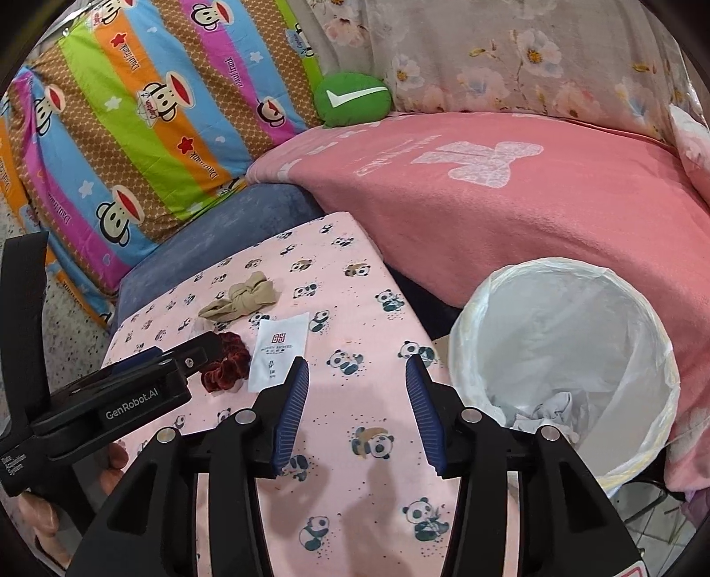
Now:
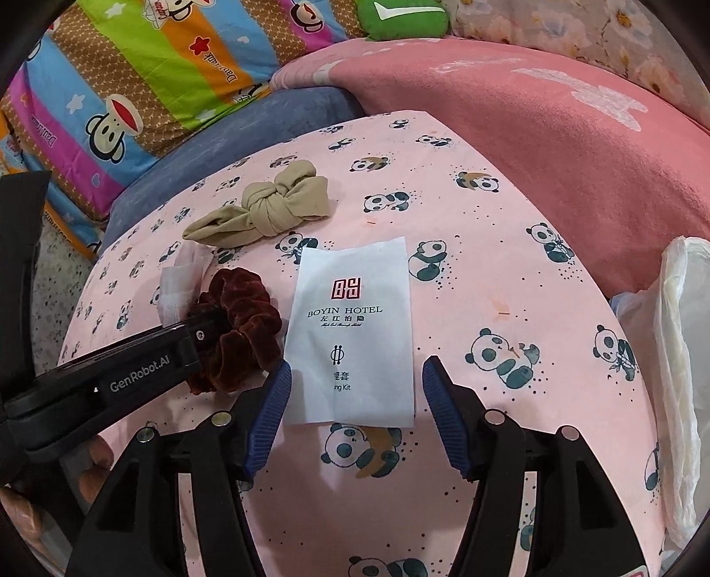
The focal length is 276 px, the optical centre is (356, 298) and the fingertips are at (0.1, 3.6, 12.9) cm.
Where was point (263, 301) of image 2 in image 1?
[241, 346]
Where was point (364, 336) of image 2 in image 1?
[283, 358]
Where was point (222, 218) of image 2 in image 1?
[218, 305]
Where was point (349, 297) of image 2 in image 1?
[279, 342]
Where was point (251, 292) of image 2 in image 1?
[235, 342]
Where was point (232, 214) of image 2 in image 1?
[224, 303]
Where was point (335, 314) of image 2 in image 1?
[272, 348]
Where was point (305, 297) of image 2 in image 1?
[261, 343]
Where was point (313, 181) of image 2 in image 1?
[265, 284]
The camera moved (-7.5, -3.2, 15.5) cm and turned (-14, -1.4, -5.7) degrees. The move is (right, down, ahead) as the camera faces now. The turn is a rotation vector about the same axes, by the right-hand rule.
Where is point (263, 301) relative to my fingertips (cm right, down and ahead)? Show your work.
Same point in image 1: (241, 346)
Lens distortion: too large to triangulate
Depth ≈ 14.6 cm
Right of the camera ≈ -5.1 cm
Down from the camera ≈ 0.1 cm
From the fingertips = (right, down, depth) - fingertips = (-5.1, 0.1, 14.6) - (0.1, 3.6, 12.9) = (-5.2, -3.5, 1.7) cm
Is that point where the fingertips would close? no
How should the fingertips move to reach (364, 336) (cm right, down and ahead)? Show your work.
Same point in image 1: (283, 358)
Lens distortion: small
Corrected for the turn = (283, 358) rotated by (14, 1.4, 5.7) degrees = (289, 283)
Disparity in x = 289 - 364 = -75 px
Pixels from centre = 289 - 356 = -67 px
Depth = (focal length × move right - pixels from centre × move ahead) / disparity = (276 × (-7.5) - (-67) × 15.5) / (-75) = (-2070 - (-1038.5)) / (-75) = -1031.5 / (-75) = 13.8 cm
Right of the camera = (x - centre x) × depth / focal length = (364 - 356) × 13.8 / 276 = 0.4 cm
Down from the camera = (y - centre y) × depth / focal length = (336 - 298) × 13.8 / 276 = 1.9 cm
From the fingertips = (right, down, depth) - fingertips = (0.4, 1.9, 13.8) - (0.1, 3.6, 12.9) = (0.3, -1.7, 0.9) cm
Is that point where the fingertips would close? maybe
